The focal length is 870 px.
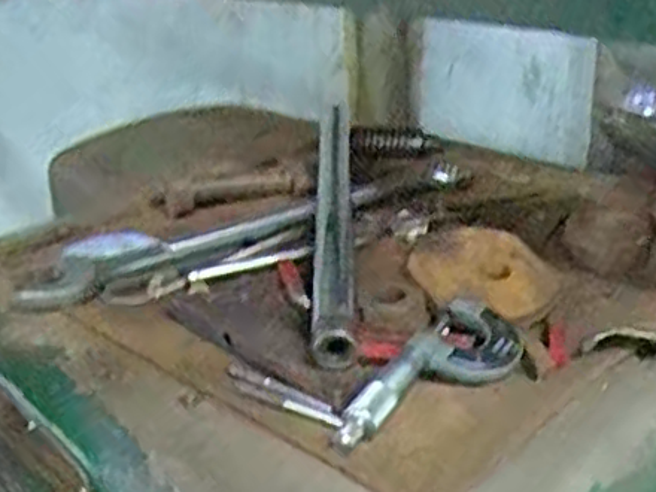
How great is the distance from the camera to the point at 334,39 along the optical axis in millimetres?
2132

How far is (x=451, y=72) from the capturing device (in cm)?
195.7

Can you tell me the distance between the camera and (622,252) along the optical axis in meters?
0.563

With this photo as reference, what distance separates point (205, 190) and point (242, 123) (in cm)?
38.8

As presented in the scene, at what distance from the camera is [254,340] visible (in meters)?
0.503

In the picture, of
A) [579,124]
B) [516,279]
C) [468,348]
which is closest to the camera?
[468,348]

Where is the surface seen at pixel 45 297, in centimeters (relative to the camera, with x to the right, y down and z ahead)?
(-17.8, 3.2, 54.9)

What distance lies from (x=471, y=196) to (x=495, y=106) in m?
1.266

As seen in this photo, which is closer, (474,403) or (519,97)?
(474,403)

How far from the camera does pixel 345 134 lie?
75.3 cm

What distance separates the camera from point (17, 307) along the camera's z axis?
539 mm

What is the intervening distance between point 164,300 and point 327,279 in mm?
121

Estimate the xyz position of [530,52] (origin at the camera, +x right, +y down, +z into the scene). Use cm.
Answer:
(43.3, -41.4, 186.8)

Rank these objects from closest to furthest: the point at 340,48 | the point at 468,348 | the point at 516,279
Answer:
the point at 468,348, the point at 516,279, the point at 340,48

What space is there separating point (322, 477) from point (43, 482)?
0.175 meters

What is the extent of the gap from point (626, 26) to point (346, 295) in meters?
0.216

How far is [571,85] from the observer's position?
6.063 feet

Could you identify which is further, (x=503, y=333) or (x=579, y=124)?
(x=579, y=124)

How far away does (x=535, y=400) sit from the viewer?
1.432 ft

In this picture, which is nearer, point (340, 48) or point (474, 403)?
point (474, 403)

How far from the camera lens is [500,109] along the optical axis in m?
1.928

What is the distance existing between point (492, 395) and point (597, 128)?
1.402 meters

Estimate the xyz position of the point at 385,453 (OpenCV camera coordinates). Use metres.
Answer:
(0.027, 0.098, 0.410)
